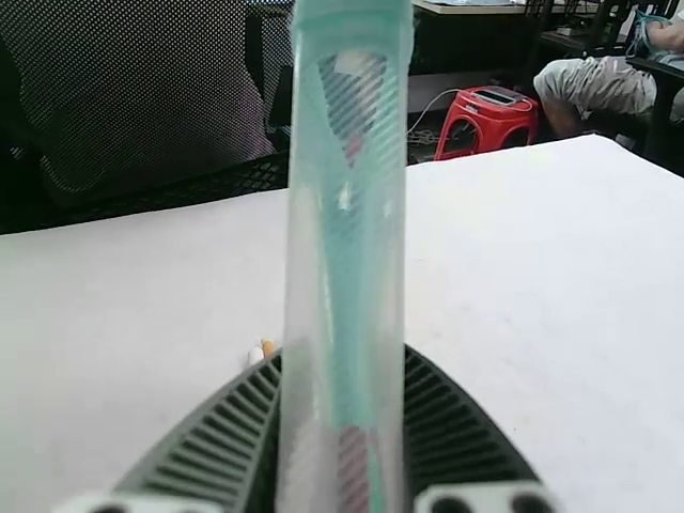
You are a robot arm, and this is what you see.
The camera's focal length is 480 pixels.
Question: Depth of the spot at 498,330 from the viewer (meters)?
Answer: 0.386m.

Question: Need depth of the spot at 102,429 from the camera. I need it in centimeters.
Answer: 29.4cm.

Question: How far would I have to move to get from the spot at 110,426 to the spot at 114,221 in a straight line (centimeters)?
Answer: 24.3cm.

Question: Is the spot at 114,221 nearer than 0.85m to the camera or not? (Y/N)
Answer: Y.

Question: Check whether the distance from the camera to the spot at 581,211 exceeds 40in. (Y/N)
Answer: N.

